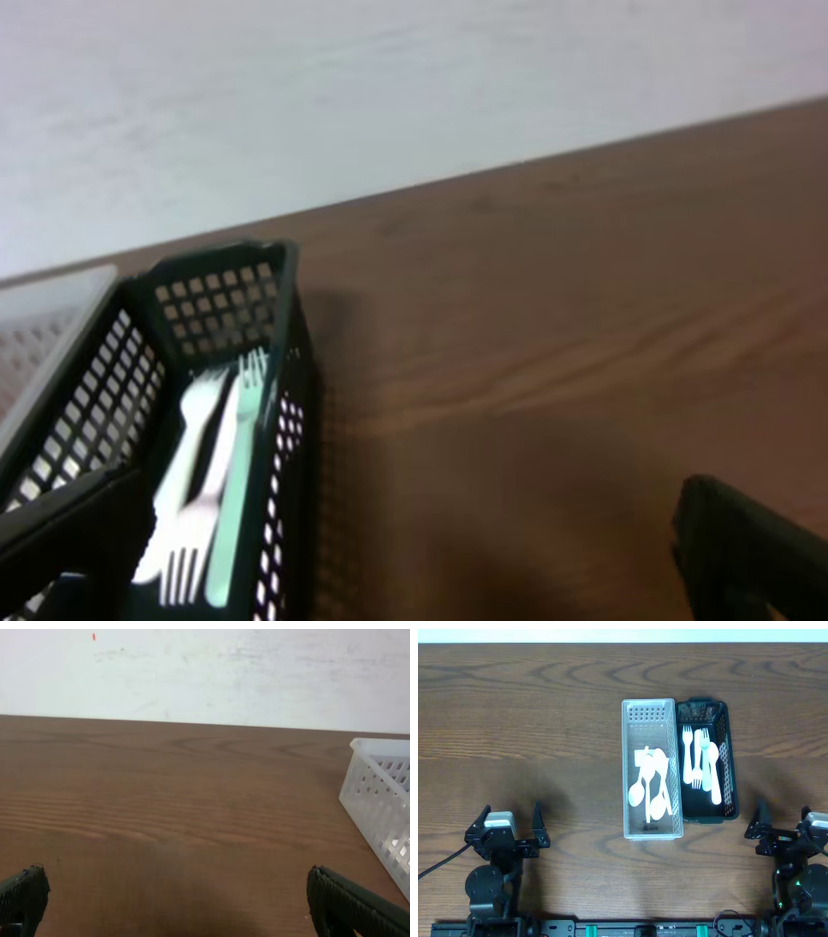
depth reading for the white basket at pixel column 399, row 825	27.4 cm
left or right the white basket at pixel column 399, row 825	right
